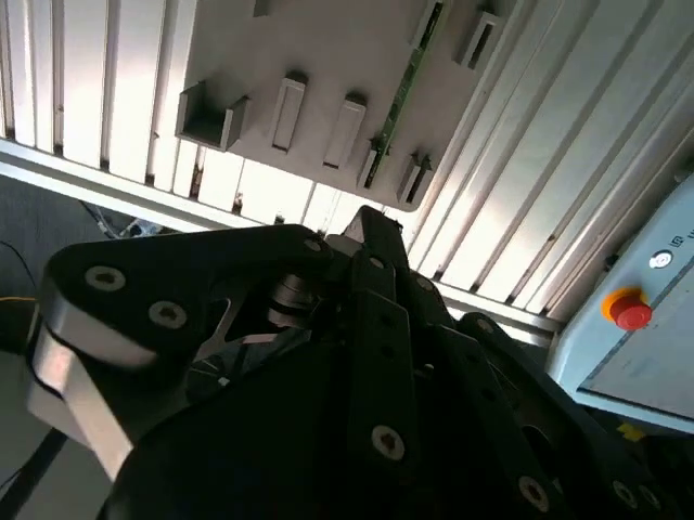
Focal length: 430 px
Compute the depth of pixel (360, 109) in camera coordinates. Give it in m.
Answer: 0.320 m
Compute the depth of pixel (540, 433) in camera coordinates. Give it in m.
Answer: 0.100 m
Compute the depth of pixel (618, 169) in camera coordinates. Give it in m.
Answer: 0.351 m
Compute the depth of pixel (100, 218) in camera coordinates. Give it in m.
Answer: 1.341 m
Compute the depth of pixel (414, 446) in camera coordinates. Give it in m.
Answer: 0.068 m
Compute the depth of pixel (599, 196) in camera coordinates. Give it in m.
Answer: 0.364 m
